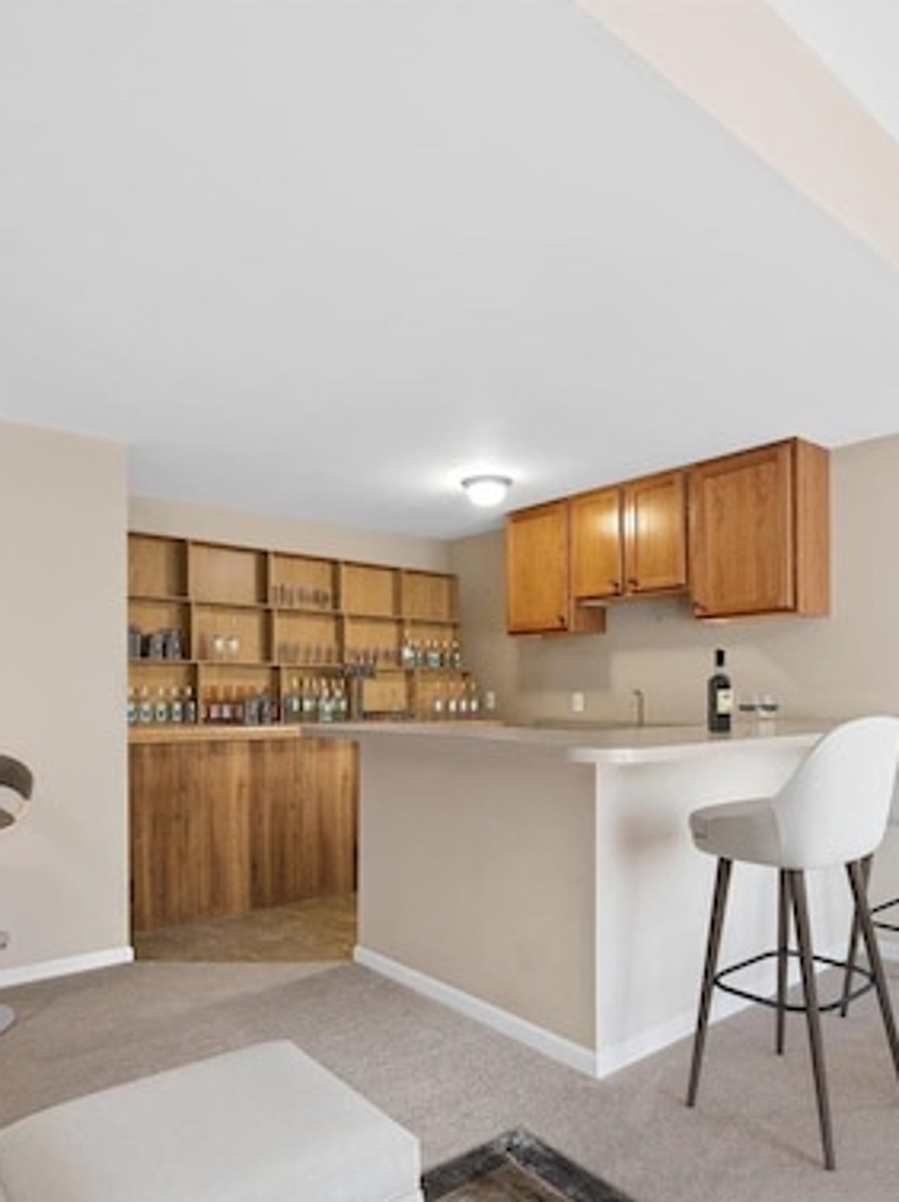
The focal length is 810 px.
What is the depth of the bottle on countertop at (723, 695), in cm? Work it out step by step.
Opposite edges: (721, 647), (720, 734)
Real size ≈ 33.7 cm
Size in pixels = sqrt((721 - 720)^2 + (734 - 647)^2) = 87 px
Depth = focal length * real size / size in pixels = 810 * 33.7 / 87 = 313.8 cm
